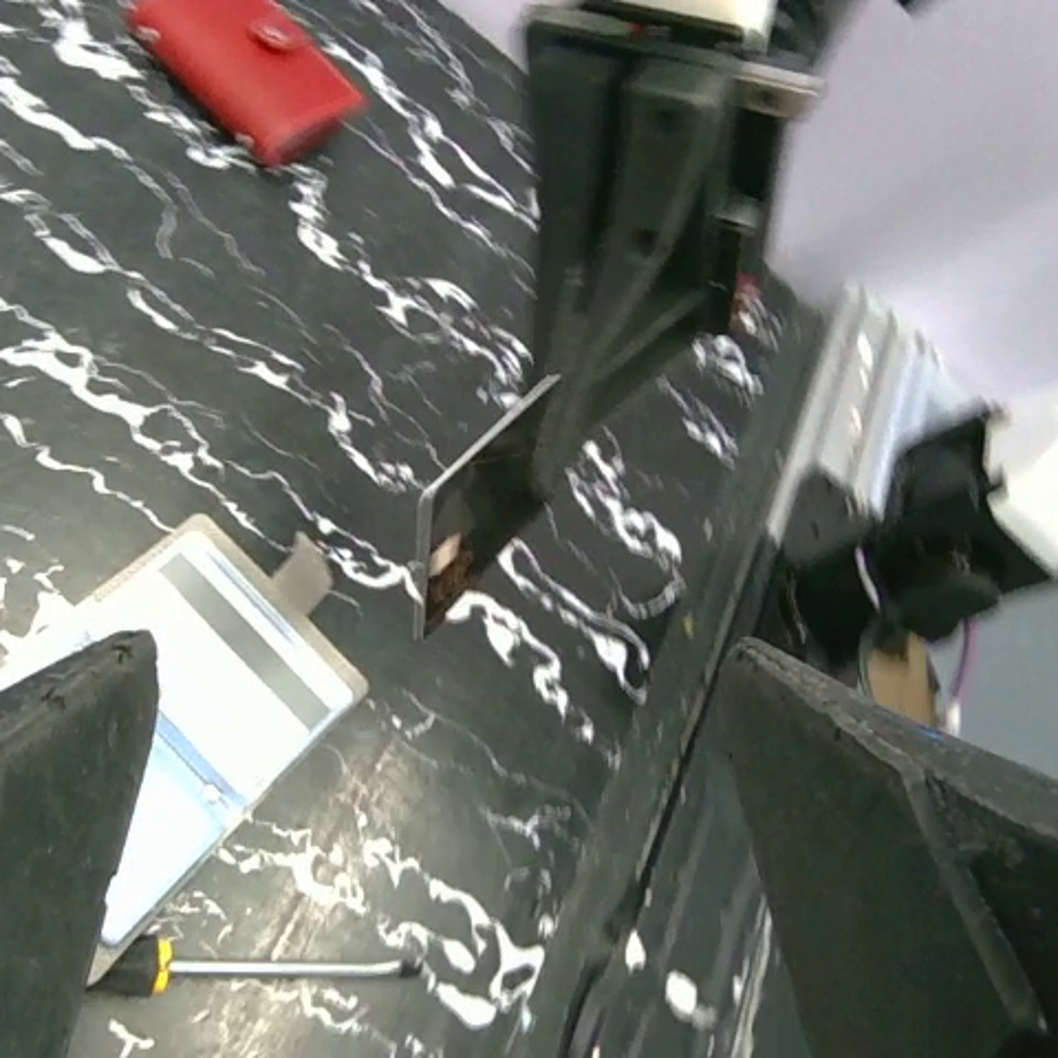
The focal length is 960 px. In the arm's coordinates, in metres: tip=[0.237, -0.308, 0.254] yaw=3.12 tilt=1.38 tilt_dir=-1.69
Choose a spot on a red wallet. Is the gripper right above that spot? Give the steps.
Red wallet: at (243, 56)
Spot straight below the gripper: (158, 854)
Gap right in the picture: about -0.014 m (as if seen from straight overhead; perspective puts the point's pixel right of the landing spot)
Gap up in the picture: about 0.397 m
Picture right, in the arm's axes = (cos(yaw), sin(yaw)) = (cos(3.12), sin(3.12)) = (-1.000, 0.022)
Picture up, in the arm's axes = (-sin(yaw), cos(yaw)) = (-0.022, -1.000)
Move = gap right * picture right + gap up * picture up = -0.014 * (-1.000, 0.022) + 0.397 * (-0.022, -1.000) = (0.005, -0.397) m
Goal = tip + move = (0.237, -0.308) + (0.005, -0.397) = (0.242, -0.705) m
Distance to move = sqrt(0.005^2 + (-0.397)^2) = 0.397 m
Lined up (within 0.02 m)? 0.397 >= 0.02, so no
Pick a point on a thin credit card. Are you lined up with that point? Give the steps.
Thin credit card: at (477, 508)
Spot straight below the gripper: (158, 854)
Gap right in the picture: about 0.046 m
Gap up in the picture: about 0.074 m
Picture right, in the arm's axes = (cos(yaw), sin(yaw)) = (cos(3.12), sin(3.12)) = (-1.000, 0.022)
Picture up, in the arm's axes = (-sin(yaw), cos(yaw)) = (-0.022, -1.000)
Move = gap right * picture right + gap up * picture up = 0.046 * (-1.000, 0.022) + 0.074 * (-0.022, -1.000) = (-0.048, -0.073) m
Goal = tip + move = (0.237, -0.308) + (-0.048, -0.073) = (0.189, -0.381) m
Distance to move = sqrt((-0.048)^2 + (-0.073)^2) = 0.087 m
Lined up (within 0.02 m)? 0.087 >= 0.02, so no
